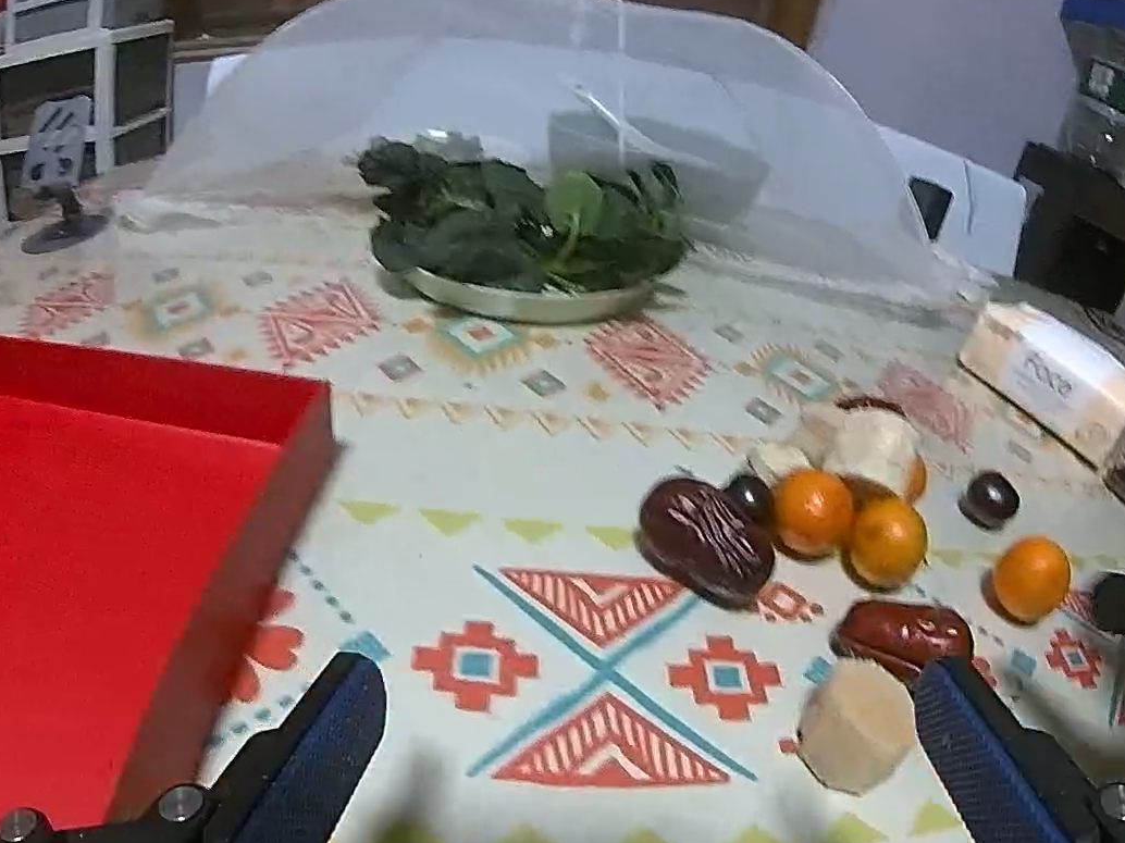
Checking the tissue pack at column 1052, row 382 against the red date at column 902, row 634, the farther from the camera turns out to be the tissue pack.
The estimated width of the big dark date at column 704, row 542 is 33 millimetres.
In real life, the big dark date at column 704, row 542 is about 50 millimetres long.
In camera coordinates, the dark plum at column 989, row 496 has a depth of 296 millimetres.
